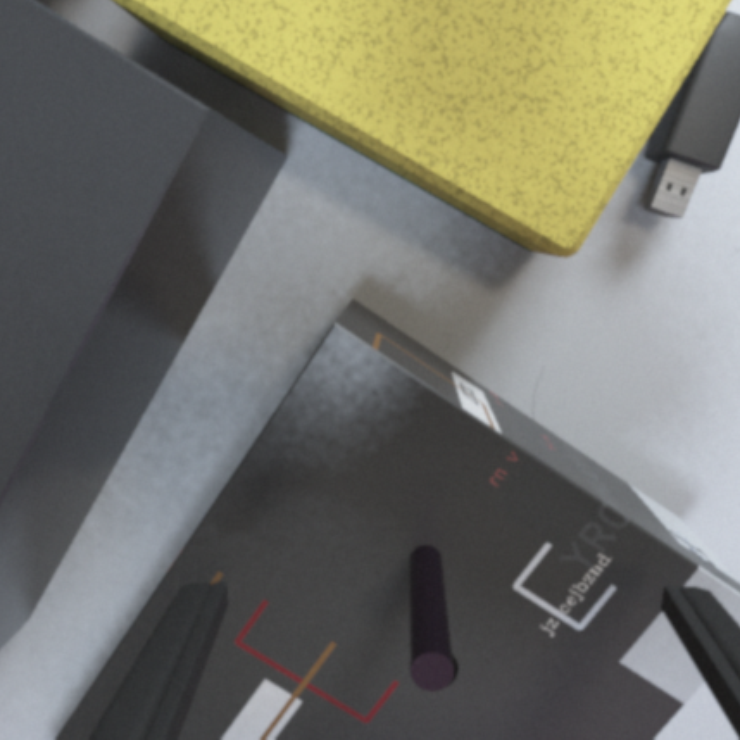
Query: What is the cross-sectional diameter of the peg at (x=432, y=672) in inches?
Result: 0.3
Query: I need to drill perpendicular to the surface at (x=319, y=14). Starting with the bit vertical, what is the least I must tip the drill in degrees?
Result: 0
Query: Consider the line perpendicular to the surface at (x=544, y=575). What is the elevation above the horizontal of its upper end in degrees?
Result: 90
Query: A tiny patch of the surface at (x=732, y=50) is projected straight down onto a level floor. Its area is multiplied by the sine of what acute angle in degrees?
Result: 90
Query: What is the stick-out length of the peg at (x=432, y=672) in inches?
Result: 1.2
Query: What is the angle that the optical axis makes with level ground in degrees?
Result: 76
